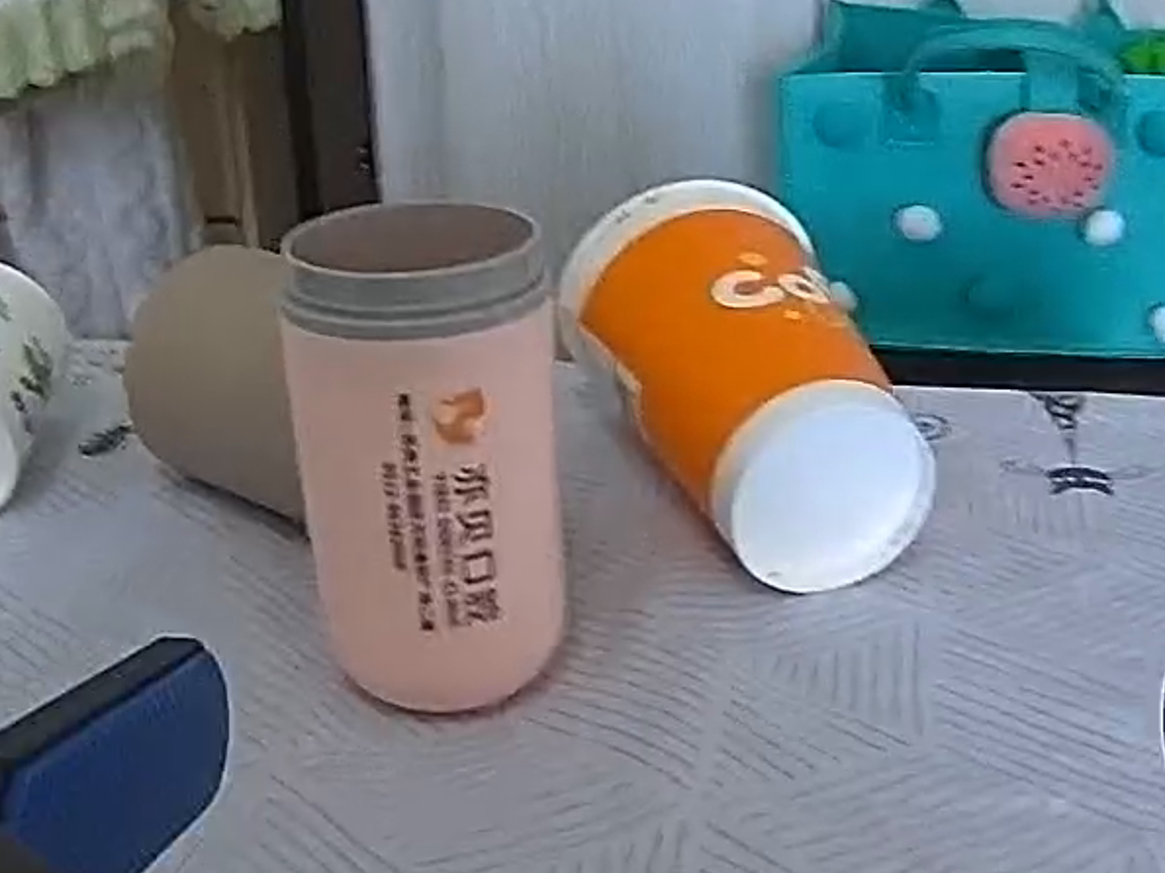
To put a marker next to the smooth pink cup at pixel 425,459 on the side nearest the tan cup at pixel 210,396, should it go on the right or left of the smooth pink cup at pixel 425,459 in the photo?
left
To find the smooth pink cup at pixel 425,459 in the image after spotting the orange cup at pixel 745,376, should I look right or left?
left
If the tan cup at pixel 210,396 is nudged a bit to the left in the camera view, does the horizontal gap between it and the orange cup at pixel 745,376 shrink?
no
